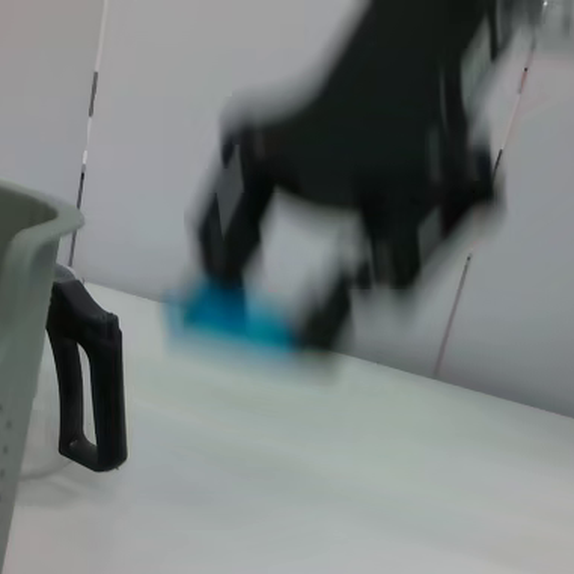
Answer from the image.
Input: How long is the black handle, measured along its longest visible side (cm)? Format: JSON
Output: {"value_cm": 10.8}
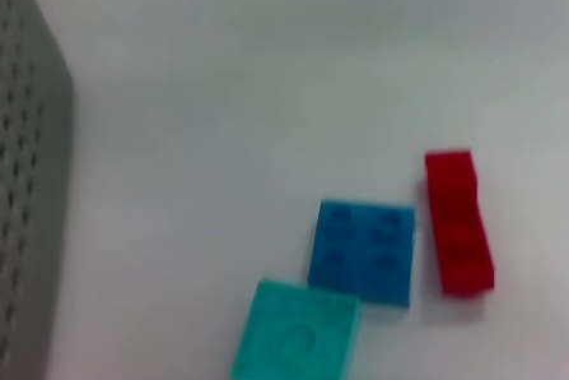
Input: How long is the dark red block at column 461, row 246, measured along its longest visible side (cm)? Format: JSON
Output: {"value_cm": 4.9}
